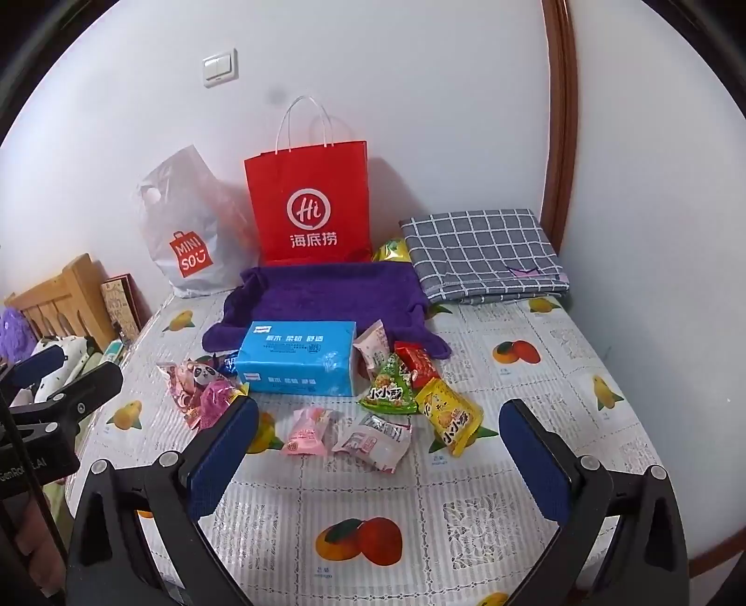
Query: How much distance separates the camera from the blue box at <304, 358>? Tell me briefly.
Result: I'd estimate 336 mm.
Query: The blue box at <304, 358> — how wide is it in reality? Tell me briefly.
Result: Probably around 97 mm.
